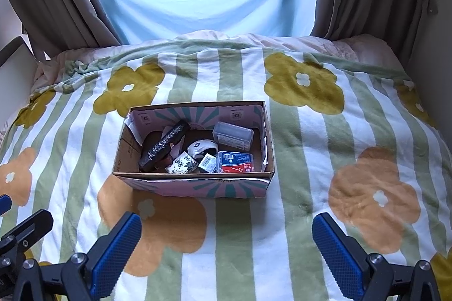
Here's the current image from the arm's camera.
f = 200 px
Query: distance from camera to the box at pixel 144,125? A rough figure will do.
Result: Somewhere near 19 inches.
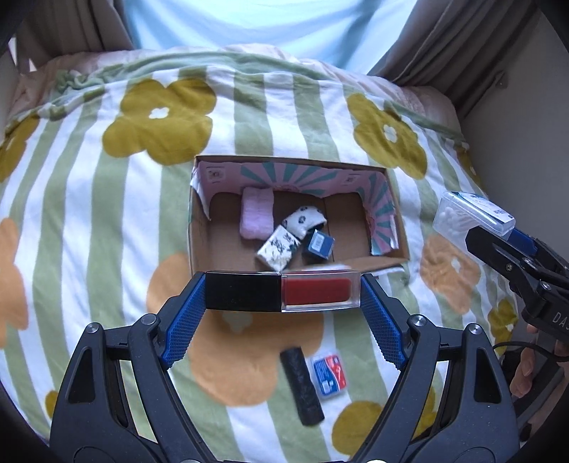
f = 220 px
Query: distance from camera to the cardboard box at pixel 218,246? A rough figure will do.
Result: Somewhere near 13 inches.
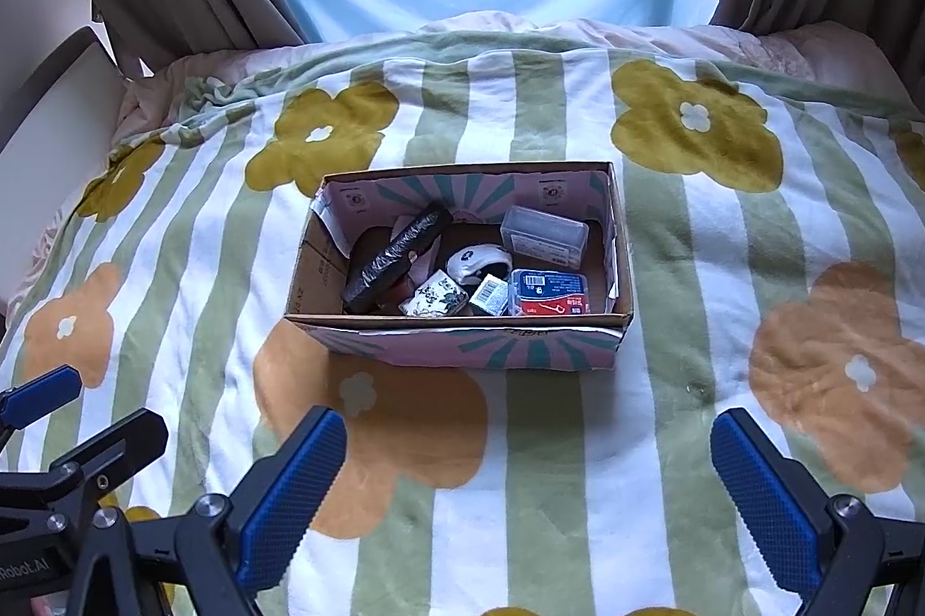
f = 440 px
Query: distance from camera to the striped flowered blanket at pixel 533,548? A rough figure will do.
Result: Somewhere near 13 inches.
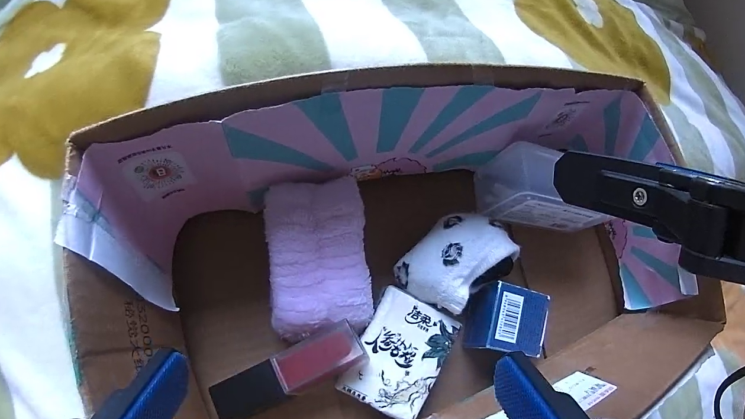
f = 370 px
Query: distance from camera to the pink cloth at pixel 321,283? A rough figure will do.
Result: Somewhere near 7 inches.
